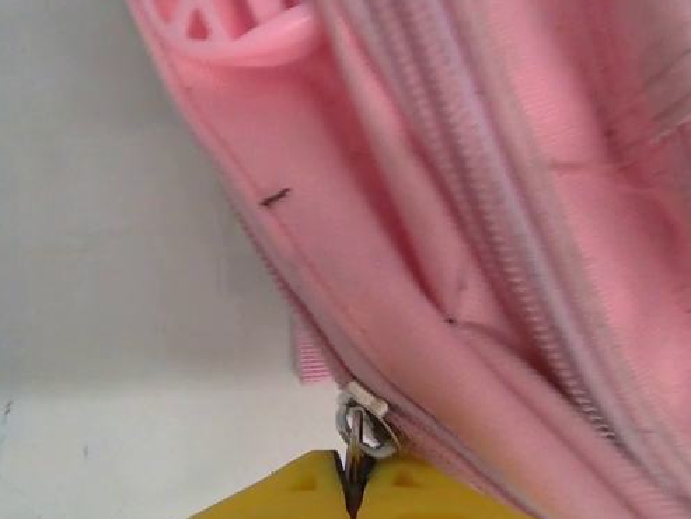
(1) checking depth order, the point at [314, 371] or the point at [391, 114] nearer the camera?
Solution: The point at [391, 114].
(2) Does the point at [11, 206] fall at a range of less than 0.06 metres from the camera? Yes or no?
Solution: No.
(3) Is the point at [498, 96] in excess of 0.04 metres from the lens? Yes or no?
Solution: Yes.
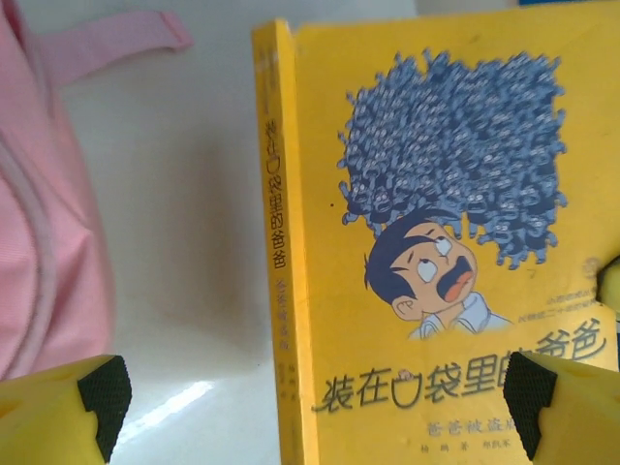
(4) checking depth order, the point at [170, 194] or the point at [507, 202] nearer the camera?
Solution: The point at [507, 202].
(5) Does the point at [374, 128] fall at a range of less than 0.3 metres from the camera? Yes or no?
Solution: Yes.
(6) Is the point at [97, 261] in excess of 0.13 metres from the lens? Yes or no?
Solution: Yes.
